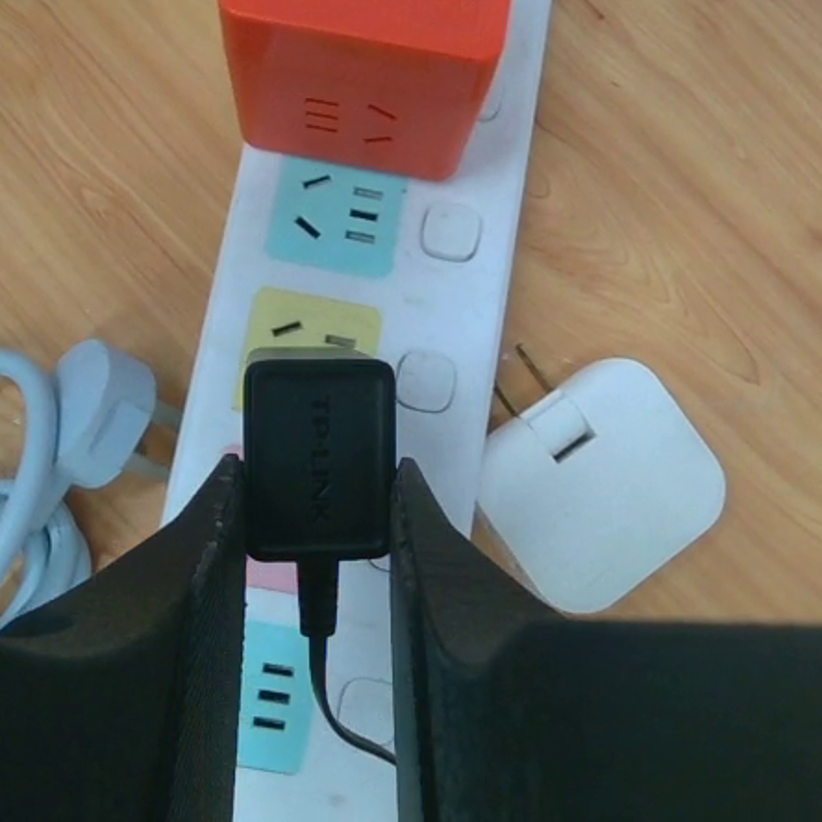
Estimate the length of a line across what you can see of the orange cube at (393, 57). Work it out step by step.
Actual size ≈ 5.9 cm
Endpoints: (226, 57), (500, 57)
Size in pixels = 500 - 226 = 274 px
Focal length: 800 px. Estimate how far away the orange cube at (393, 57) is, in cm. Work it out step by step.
Distance = focal length * actual size / size in pixels = 800 * 5.9 / 274 = 17.2 cm
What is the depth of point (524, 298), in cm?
24.7
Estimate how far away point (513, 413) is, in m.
0.232
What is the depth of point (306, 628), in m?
0.142
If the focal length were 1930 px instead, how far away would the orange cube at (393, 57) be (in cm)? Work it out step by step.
Distance = focal length * actual size / size in pixels = 1930 * 5.9 / 274 = 41.6 cm
